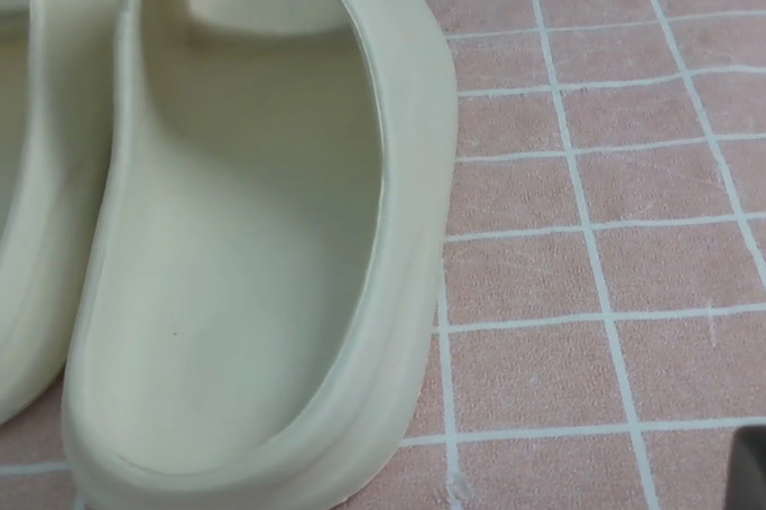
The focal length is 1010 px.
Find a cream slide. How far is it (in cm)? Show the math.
Position in the image: (256, 328)
Edges: (99, 215), (440, 264)
Apparent size = sqrt((440 - 99)^2 + (264 - 215)^2) = 345 px
Actual size ≈ 9.9 cm
Distance = focal length * actual size / apparent size = 1010 * 9.9 / 345 = 29.0 cm
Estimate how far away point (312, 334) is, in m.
0.279
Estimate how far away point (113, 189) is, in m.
0.296
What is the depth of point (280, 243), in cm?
30.6
